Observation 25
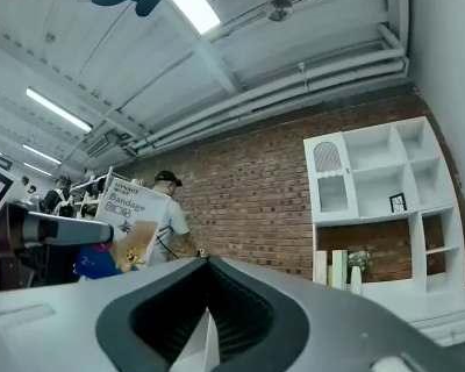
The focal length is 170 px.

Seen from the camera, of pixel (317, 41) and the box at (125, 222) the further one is pixel (317, 41).
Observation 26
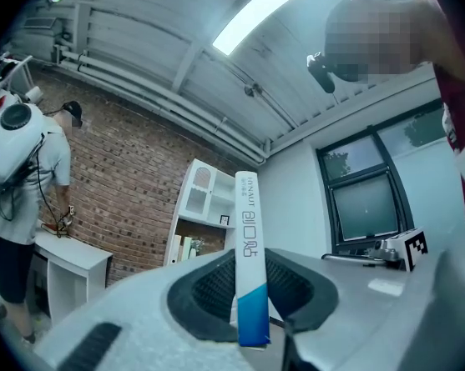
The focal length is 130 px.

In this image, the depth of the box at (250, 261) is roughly 0.3 ft.
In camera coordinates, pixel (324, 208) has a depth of 4.2 ft.
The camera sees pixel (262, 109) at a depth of 5.6 ft.
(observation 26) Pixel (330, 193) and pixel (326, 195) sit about 0.3 ft from each other.
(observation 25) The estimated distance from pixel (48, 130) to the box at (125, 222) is 15.6 ft.
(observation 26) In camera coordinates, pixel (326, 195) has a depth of 4.6 ft.
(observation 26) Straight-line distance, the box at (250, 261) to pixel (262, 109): 6.8 ft.
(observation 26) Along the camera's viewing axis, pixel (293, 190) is 5.5 ft out.
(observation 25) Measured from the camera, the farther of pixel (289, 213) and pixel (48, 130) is pixel (48, 130).
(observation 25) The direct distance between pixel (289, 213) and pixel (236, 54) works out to 5.6 ft.
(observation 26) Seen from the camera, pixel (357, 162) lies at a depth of 4.1 ft.
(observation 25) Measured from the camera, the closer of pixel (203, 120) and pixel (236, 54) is pixel (236, 54).
